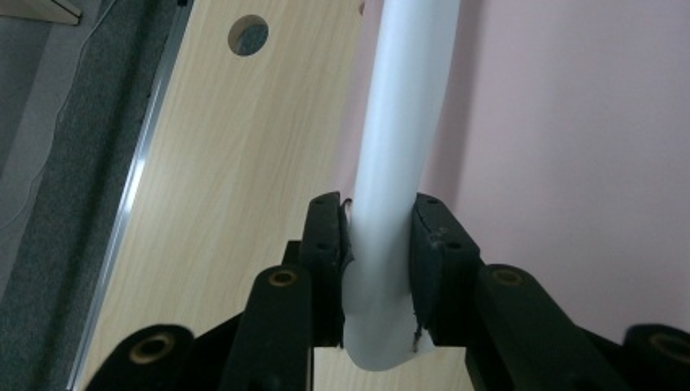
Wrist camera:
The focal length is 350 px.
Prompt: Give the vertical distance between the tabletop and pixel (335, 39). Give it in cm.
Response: 0.0 centimetres

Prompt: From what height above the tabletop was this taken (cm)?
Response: 32.8 centimetres

